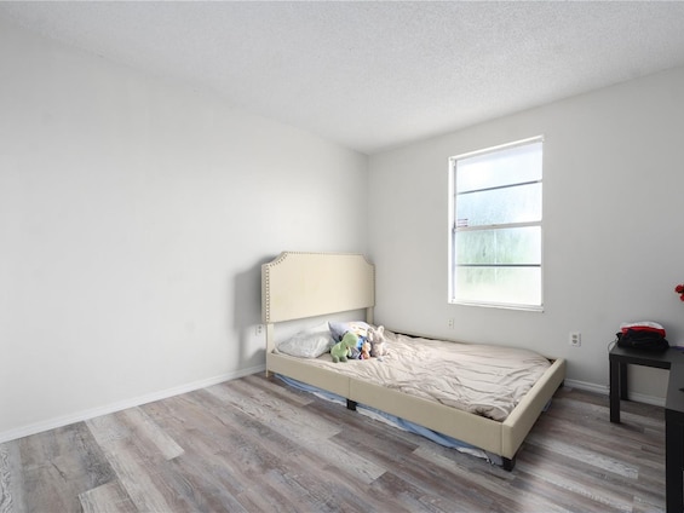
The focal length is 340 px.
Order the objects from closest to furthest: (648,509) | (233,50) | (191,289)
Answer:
(648,509) < (233,50) < (191,289)

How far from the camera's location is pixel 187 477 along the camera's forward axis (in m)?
1.84

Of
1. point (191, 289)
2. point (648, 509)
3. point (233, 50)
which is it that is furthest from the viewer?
point (191, 289)

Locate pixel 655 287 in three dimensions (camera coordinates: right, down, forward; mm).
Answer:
(2433, 240, 2543)

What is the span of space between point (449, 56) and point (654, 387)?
9.62 ft

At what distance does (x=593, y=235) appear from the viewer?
9.29ft

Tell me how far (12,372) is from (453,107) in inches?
152

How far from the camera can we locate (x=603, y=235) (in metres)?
2.78

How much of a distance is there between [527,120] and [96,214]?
3.72 metres

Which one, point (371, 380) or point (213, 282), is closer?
point (371, 380)

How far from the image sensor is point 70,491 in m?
1.75

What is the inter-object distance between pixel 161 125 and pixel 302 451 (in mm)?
2663

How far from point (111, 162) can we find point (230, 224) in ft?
3.29

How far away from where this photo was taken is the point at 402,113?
334 centimetres

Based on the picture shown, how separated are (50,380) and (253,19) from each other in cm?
267

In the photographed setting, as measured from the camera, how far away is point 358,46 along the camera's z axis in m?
2.35

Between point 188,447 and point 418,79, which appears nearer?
point 188,447

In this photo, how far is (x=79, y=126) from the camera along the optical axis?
249 centimetres

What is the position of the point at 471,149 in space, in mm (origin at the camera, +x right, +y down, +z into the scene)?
(1389, -1141, 3599)

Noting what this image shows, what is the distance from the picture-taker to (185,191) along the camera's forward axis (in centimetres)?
298

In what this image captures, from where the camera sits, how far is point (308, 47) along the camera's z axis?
7.82 ft

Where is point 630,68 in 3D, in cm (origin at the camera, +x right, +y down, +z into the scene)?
(219, -143, 250)

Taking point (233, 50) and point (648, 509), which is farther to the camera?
point (233, 50)
